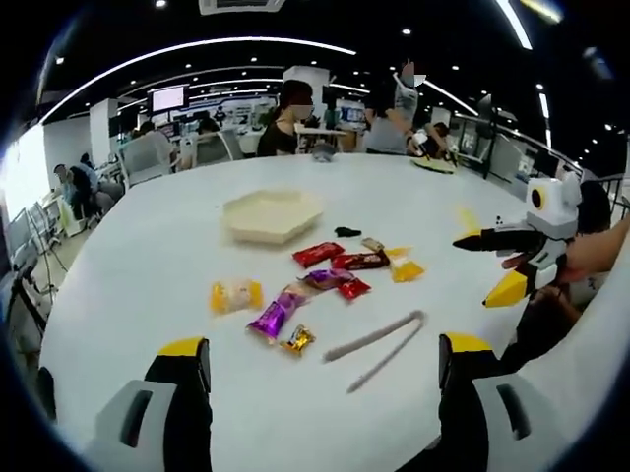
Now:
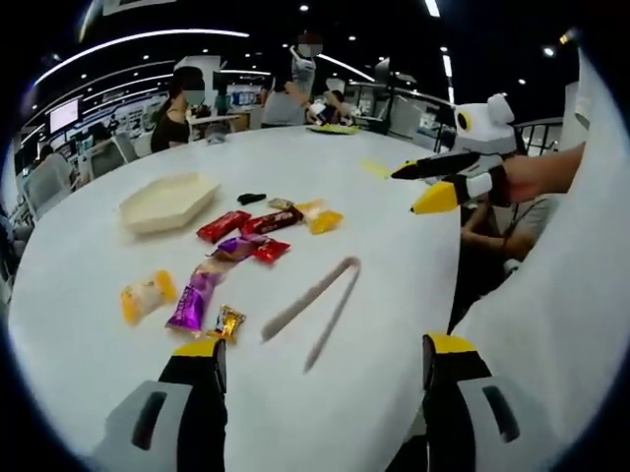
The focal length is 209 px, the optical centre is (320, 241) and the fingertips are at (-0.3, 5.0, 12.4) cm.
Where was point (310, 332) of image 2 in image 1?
[363, 365]
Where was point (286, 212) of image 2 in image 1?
[376, 256]
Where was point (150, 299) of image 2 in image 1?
[237, 300]
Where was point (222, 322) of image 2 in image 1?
[296, 337]
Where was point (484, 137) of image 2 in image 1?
[554, 219]
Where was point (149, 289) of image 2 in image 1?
[239, 293]
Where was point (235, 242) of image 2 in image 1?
[325, 274]
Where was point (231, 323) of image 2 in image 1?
[303, 340]
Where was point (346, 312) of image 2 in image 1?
[398, 358]
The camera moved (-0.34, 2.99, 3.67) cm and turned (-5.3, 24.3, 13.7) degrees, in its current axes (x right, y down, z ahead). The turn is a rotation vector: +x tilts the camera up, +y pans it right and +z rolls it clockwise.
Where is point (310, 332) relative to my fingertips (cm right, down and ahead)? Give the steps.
In image 1: (363, 365)
Lens distortion: too large to triangulate
Depth ≈ 17.7 cm
Right of the camera ≈ -0.9 cm
Down from the camera ≈ 8.3 cm
Offset = (right, down, depth) − fingertips = (-0.9, 8.3, 17.7) − (-0.3, 5.0, 12.4) = (-0.6, 3.3, 5.3) cm
Between the fingers? no
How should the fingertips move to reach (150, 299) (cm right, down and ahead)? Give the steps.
In image 1: (237, 300)
Lens distortion: too large to triangulate
Depth ≈ 15.6 cm
Right of the camera ≈ -17.6 cm
Down from the camera ≈ 6.0 cm
Offset = (right, down, depth) − fingertips = (-17.6, 6.0, 15.6) − (-0.3, 5.0, 12.4) = (-17.3, 1.0, 3.2) cm
Between the fingers? no
